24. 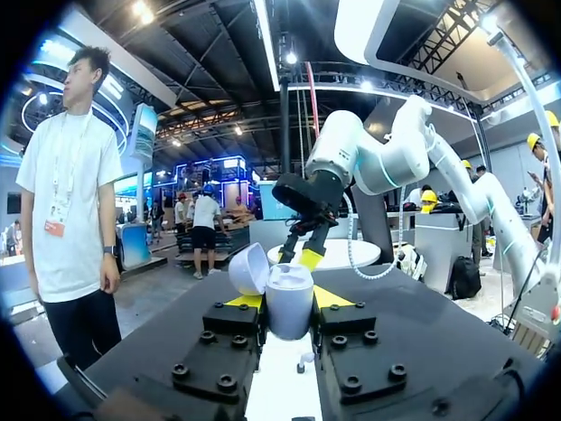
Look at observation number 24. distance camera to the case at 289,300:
0.09 meters
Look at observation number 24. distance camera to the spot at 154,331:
0.25 meters
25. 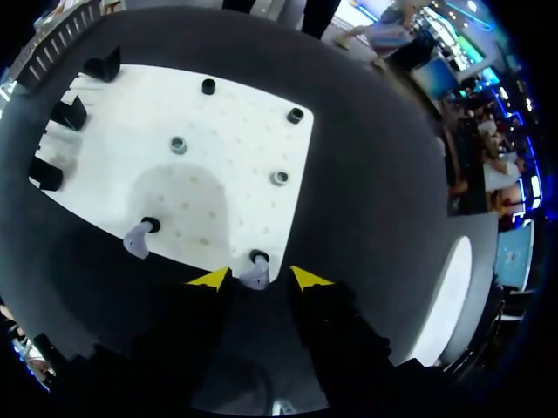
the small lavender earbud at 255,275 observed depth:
0.10 meters
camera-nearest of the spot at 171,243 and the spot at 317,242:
The spot at 171,243
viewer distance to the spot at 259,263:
0.11 meters
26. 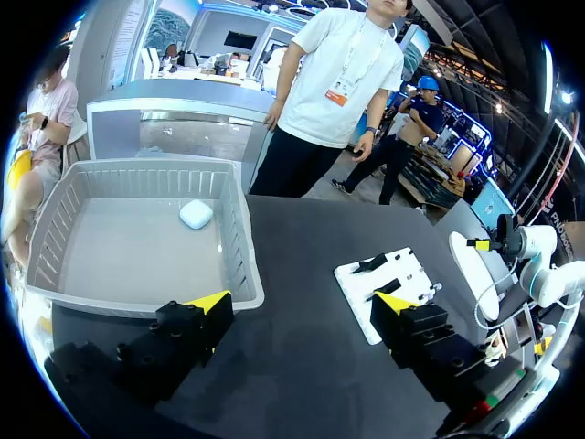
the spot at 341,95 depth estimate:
0.58 meters
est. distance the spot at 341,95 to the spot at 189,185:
0.60 meters
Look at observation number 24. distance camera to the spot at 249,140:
6.17 meters
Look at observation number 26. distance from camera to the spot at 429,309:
0.07 meters
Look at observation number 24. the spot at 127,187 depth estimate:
4.14 meters
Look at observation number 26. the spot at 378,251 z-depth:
0.42 meters
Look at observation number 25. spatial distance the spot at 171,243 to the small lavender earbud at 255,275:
0.06 meters
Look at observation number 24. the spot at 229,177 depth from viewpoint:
6.01 meters
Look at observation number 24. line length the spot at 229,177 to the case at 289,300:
6.25 meters
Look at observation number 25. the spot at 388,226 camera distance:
0.18 meters
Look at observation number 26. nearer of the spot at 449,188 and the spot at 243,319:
The spot at 243,319
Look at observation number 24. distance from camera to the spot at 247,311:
0.08 meters
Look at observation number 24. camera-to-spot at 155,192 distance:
5.75 meters
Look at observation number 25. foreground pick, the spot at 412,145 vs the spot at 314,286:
The spot at 314,286
